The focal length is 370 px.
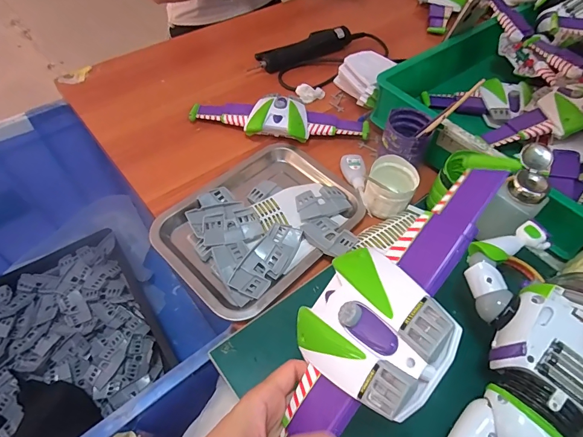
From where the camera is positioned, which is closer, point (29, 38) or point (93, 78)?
point (93, 78)

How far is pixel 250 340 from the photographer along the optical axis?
40.0cm

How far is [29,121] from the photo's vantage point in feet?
2.235

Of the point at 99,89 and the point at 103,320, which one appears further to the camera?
the point at 103,320

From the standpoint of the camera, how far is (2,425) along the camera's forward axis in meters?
0.632

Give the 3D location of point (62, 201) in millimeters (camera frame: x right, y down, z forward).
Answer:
(-506, -38, 822)

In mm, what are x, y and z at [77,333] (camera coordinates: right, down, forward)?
(-411, 221, 715)

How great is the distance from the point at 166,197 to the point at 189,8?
706mm

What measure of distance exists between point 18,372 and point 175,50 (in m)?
0.677

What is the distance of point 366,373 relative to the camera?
220 millimetres

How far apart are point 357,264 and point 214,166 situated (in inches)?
14.33

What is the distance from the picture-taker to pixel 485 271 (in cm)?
37.1

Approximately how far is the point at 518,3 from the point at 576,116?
35.1cm

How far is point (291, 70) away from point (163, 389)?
1.886ft

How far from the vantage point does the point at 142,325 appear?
75.6 centimetres

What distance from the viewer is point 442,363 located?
21.6 centimetres

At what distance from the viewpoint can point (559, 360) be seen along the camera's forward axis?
12.44 inches

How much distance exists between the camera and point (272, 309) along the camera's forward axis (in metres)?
0.413

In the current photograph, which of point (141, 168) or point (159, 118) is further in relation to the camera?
point (159, 118)

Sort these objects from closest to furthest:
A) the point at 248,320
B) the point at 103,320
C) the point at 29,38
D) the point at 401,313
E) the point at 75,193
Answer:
1. the point at 401,313
2. the point at 248,320
3. the point at 103,320
4. the point at 75,193
5. the point at 29,38

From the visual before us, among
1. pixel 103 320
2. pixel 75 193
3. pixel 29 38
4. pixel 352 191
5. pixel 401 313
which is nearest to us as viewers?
pixel 401 313

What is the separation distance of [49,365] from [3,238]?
0.311 m

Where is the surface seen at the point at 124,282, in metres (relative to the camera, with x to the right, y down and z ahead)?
(-0.354, 0.136, 0.789)
